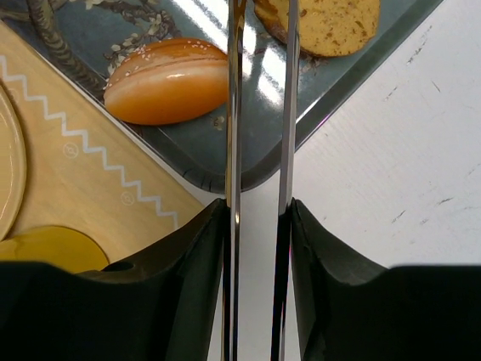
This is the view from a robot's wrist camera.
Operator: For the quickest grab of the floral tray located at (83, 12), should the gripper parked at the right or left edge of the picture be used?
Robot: left
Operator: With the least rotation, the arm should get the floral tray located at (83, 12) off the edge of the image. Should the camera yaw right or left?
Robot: right
